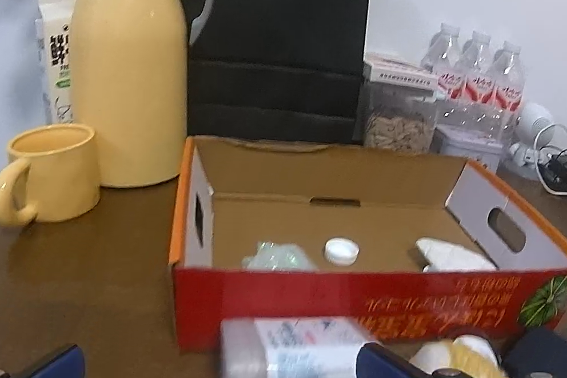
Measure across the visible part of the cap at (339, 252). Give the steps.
True span ≈ 3.2 cm
Edges: (323, 252), (359, 252)
Span in the image = 359 − 323 = 36 px
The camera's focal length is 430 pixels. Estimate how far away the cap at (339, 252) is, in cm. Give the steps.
Distance = focal length × true span ÷ span in the image = 430 × 3.2 ÷ 36 = 38.2 cm
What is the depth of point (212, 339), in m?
0.265
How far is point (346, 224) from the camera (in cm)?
42.5
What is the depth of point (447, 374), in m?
0.095
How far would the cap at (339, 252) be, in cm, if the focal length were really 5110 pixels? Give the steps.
Distance = focal length × true span ÷ span in the image = 5110 × 3.2 ÷ 36 = 454.2 cm
